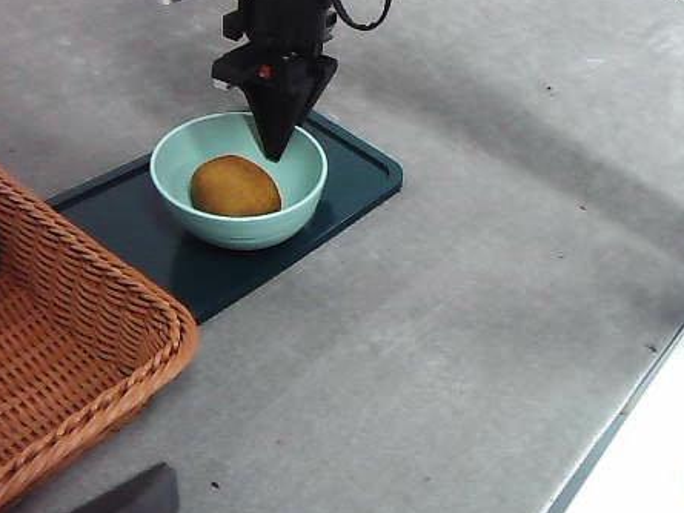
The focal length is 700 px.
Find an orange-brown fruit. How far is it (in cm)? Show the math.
Position in the image: (235, 185)
Edge pixels: (191, 185), (275, 185)
Apparent size = 275 − 191 = 84 px
True size ≈ 6.0 cm
Distance from the camera = focal length × true size / apparent size = 700 × 6.0 / 84 = 50.0 cm
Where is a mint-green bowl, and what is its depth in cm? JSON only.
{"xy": [243, 232], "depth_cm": 48.6}
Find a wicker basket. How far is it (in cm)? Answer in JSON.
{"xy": [28, 358], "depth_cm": 42.0}
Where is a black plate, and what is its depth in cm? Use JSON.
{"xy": [151, 241], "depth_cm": 51.3}
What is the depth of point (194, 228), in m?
0.484
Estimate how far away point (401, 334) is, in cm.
49.1
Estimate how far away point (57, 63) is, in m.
0.648
